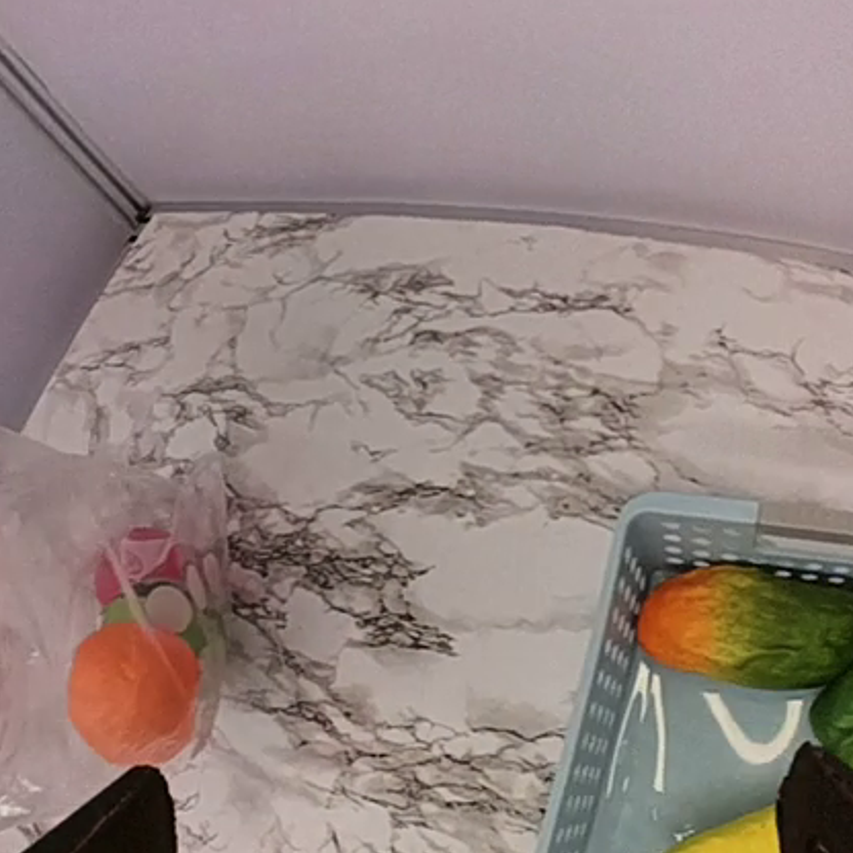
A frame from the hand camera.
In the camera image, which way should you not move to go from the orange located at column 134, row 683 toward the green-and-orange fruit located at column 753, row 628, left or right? Left.
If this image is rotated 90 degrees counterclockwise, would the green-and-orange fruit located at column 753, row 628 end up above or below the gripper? Above.
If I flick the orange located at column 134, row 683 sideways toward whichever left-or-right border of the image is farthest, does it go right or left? Right.
